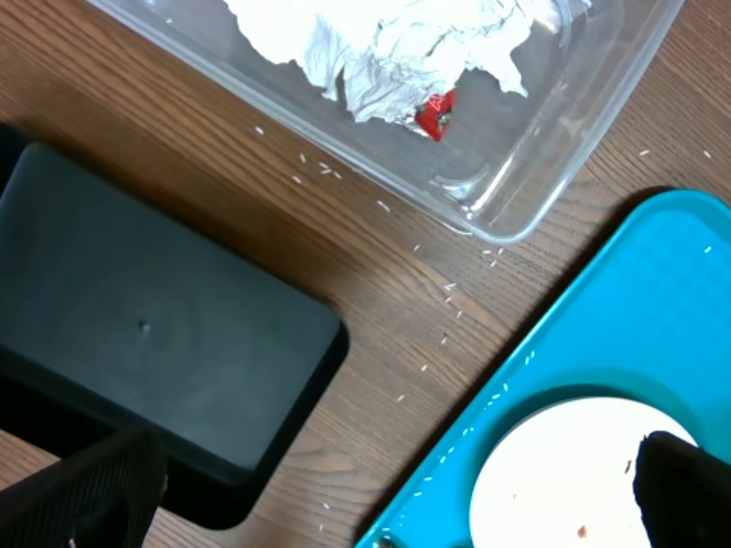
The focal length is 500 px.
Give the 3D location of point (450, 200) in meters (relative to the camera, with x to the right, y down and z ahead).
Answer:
(0.060, -0.052, 0.349)

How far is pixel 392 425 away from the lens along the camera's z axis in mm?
383

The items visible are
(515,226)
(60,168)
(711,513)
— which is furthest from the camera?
(60,168)

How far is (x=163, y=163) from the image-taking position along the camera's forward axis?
1.162 feet

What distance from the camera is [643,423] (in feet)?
1.187

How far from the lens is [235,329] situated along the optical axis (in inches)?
14.57

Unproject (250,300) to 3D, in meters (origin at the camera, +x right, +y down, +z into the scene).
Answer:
(-0.082, 0.019, 0.366)

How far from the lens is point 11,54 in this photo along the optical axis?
1.135 ft

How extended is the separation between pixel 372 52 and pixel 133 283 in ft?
0.759

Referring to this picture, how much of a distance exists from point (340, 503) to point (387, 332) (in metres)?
0.147

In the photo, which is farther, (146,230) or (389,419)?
(389,419)

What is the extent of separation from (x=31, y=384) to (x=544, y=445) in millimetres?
390

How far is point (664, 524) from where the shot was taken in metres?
0.082

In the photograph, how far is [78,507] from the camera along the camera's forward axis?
74 mm

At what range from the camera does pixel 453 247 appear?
1.168 ft

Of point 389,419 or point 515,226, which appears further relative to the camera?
point 389,419

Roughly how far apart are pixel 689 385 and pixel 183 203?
0.403 m
